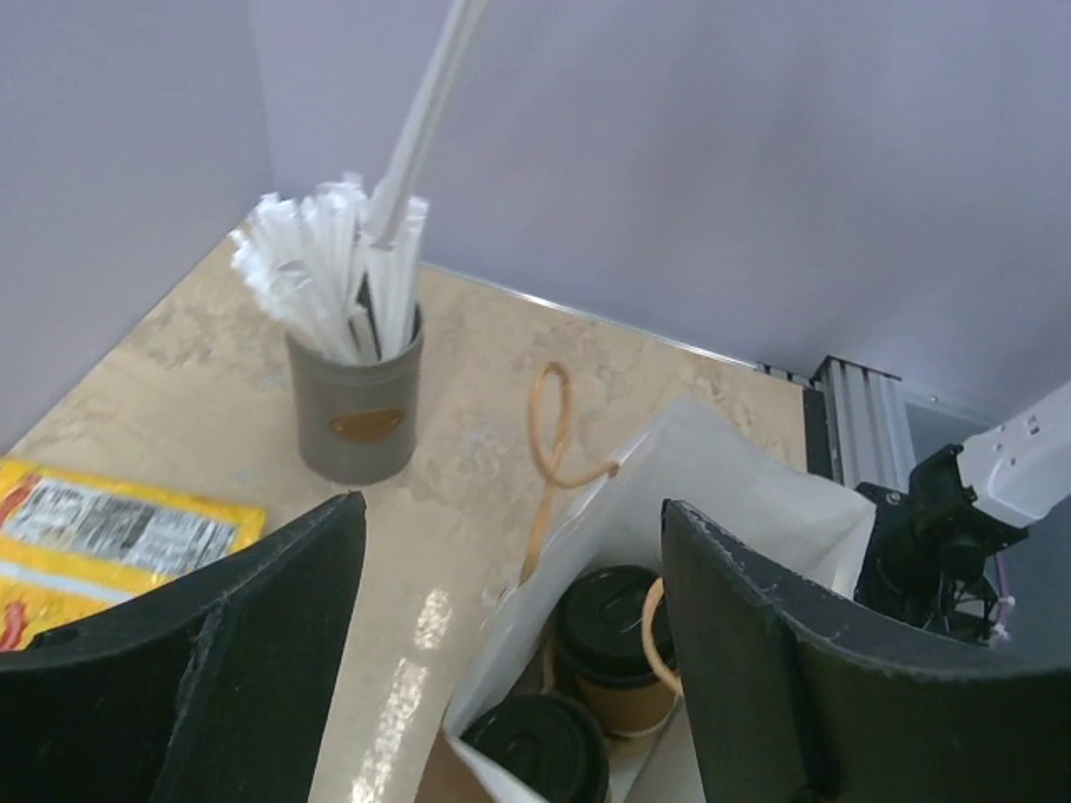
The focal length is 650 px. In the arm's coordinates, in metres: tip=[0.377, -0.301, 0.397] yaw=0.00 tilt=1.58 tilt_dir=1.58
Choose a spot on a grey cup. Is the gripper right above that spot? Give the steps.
Grey cup: at (355, 410)
Going straight down, the gripper lands at: (468, 700)
Error right in the picture: about -0.096 m
Error up in the picture: about 0.253 m
Picture right, in the arm's axes = (cos(yaw), sin(yaw)) = (cos(0.00), sin(0.00)) = (1.000, 0.000)
Picture up, in the arm's axes = (-sin(yaw), cos(yaw)) = (0.000, 1.000)
Move = error right * picture right + error up * picture up = -0.096 * (1.000, 0.000) + 0.253 * (0.000, 1.000) = (-0.096, 0.253) m
New position = tip + move = (0.377, -0.301) + (-0.096, 0.253) = (0.281, -0.048) m
Distance to move = sqrt((-0.096)^2 + 0.253^2) = 0.271 m
Lined up (within 0.02 m)? 0.271 >= 0.02, so no
